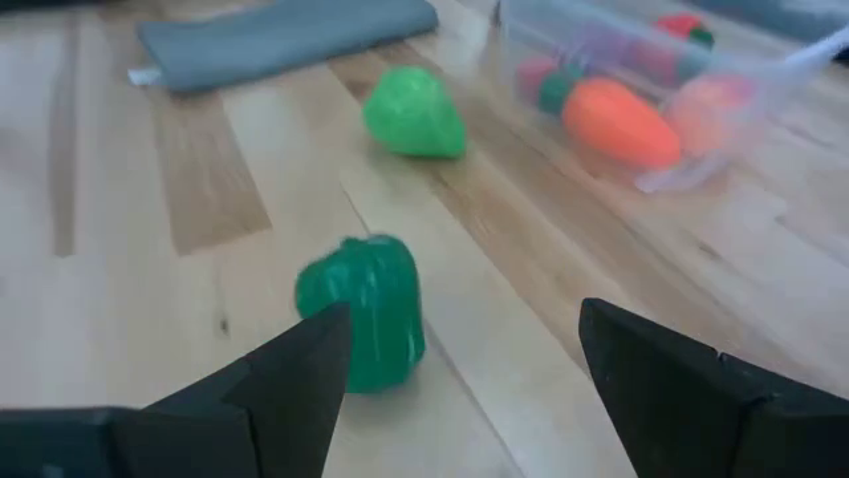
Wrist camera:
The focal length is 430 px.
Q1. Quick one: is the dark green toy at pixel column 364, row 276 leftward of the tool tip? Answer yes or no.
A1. yes

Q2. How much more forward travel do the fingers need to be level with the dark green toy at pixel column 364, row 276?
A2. Approximately 36 millimeters.

